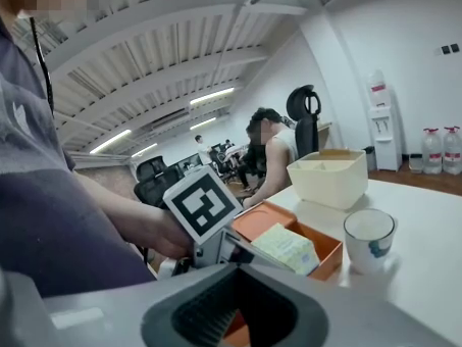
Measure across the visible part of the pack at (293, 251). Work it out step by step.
Physical size ≈ 10.1 cm
Endpoints: (262, 234), (318, 265)
Apparent size = √((318 - 262)² + (265 - 234)²) = 64 px
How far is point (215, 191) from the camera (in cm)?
17.0
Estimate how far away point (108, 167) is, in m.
4.475
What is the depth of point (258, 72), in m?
3.565
